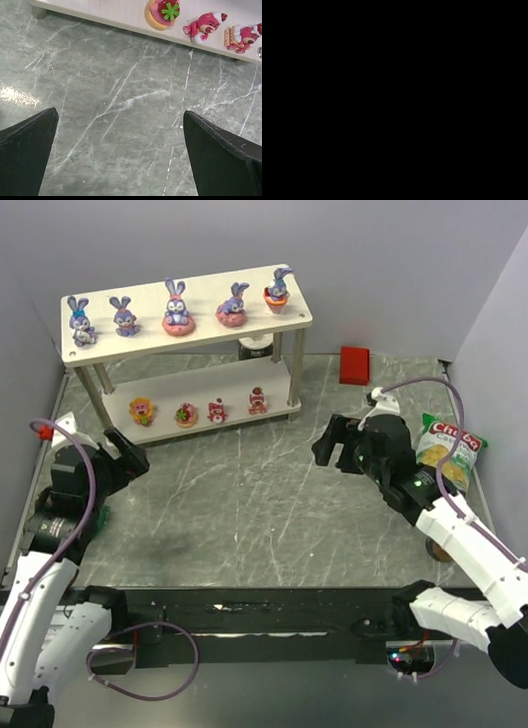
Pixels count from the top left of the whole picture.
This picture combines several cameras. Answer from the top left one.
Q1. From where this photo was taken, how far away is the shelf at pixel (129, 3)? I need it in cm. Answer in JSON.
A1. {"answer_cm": 35.1}

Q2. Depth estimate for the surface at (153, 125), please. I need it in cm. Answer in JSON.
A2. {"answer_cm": 41.6}

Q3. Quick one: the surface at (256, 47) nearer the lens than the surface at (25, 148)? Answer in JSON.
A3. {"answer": false}

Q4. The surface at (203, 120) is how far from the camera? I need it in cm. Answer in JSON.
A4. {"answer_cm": 11.9}

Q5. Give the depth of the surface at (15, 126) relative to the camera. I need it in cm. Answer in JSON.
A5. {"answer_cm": 10.9}

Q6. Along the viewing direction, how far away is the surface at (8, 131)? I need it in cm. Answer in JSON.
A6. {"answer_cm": 10.1}

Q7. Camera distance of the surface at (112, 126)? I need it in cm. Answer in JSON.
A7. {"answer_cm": 37.9}

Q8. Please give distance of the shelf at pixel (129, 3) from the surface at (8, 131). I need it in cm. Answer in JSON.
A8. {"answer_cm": 30.5}

